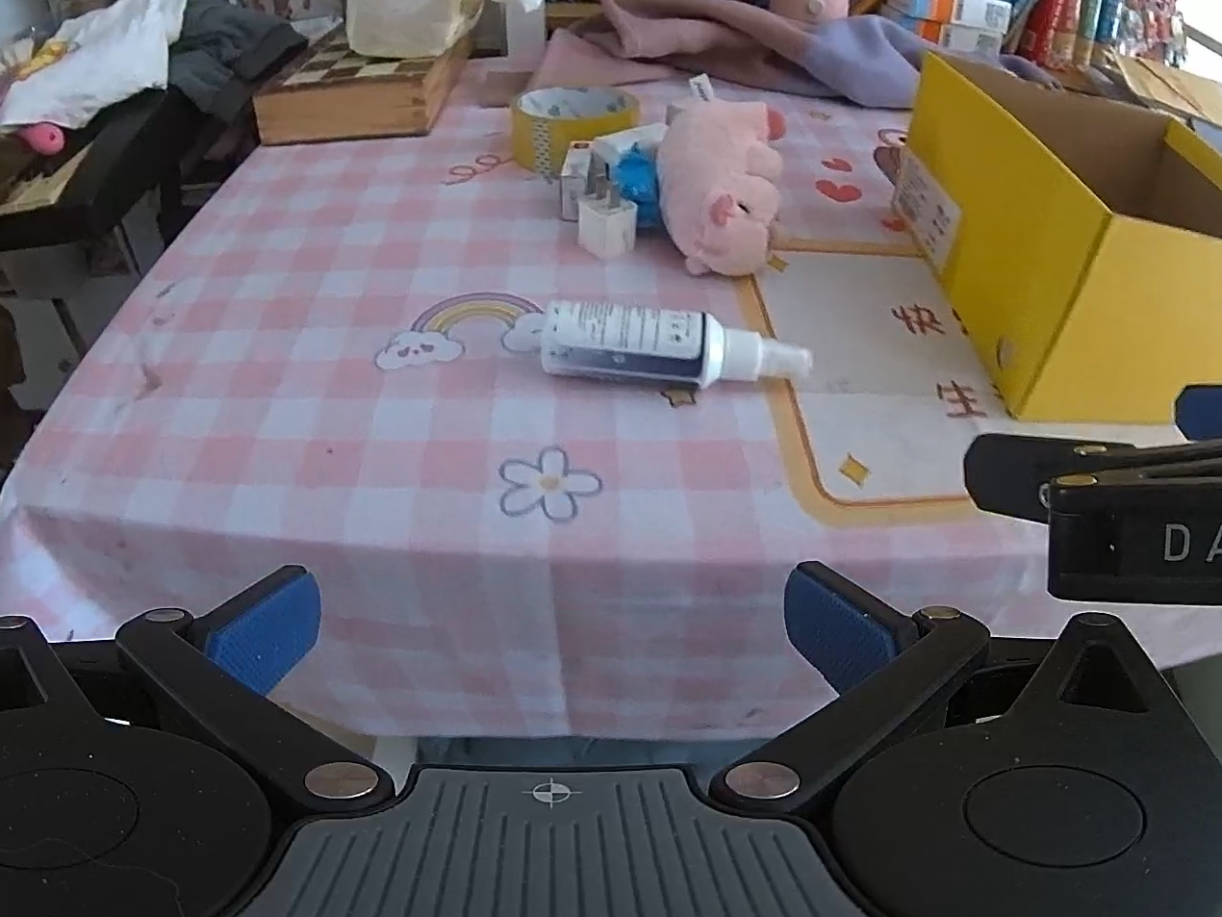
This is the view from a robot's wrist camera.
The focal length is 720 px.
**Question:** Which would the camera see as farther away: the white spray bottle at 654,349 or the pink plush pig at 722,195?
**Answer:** pink plush pig

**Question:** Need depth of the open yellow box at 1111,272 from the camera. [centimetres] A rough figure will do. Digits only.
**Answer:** 24

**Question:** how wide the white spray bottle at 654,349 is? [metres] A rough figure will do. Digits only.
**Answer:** 0.03

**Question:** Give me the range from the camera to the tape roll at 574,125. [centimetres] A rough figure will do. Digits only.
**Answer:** 45

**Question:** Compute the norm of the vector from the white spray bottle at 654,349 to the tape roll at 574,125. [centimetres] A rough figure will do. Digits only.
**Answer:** 22

